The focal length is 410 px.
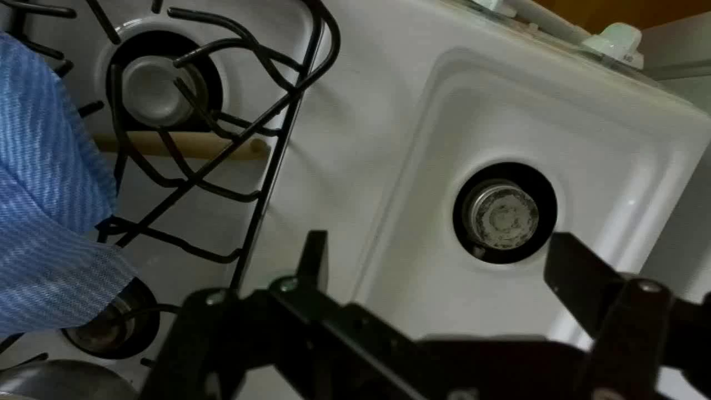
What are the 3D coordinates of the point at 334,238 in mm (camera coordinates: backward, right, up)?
(-367, -22, -33)

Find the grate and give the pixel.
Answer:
[278,155]

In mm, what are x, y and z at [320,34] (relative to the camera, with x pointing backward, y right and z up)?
(-333, -31, 137)

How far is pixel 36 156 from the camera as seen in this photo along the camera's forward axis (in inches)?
10.05

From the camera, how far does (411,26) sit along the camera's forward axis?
330 millimetres

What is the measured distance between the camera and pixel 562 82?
353mm

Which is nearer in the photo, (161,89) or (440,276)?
(161,89)

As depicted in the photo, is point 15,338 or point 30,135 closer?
point 30,135

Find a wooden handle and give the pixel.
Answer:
(221,146)

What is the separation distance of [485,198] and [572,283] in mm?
239

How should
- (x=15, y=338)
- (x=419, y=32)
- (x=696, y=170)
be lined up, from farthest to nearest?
(x=696, y=170), (x=15, y=338), (x=419, y=32)

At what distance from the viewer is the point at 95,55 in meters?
0.352

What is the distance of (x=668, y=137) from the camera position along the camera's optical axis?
0.368 metres

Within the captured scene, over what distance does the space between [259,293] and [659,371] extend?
0.315 feet

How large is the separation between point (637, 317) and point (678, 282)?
16.43 inches

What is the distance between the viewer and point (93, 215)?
0.916 ft

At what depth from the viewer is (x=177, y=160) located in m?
0.323

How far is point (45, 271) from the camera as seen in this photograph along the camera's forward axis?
11.33 inches

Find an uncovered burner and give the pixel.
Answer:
[504,216]
